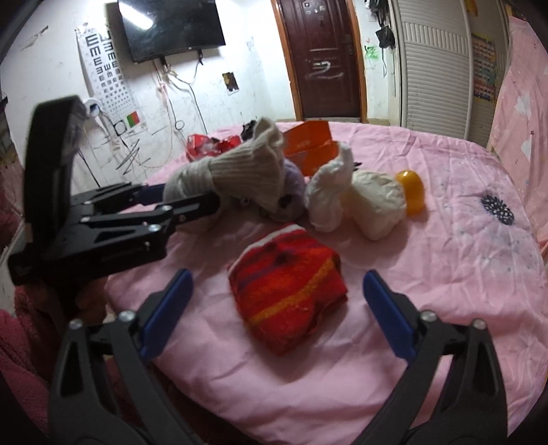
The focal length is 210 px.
distance camera point x=288, y=189
Answer in cm. Return JSON. Answer: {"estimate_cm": 16.3}
Measure point x=329, y=53 to point x=434, y=151, straight line. Answer in cm. Return JSON. Answer: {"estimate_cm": 245.7}
Is point x=329, y=53 at less than 400cm from the camera? Return JSON. Answer: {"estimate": true}
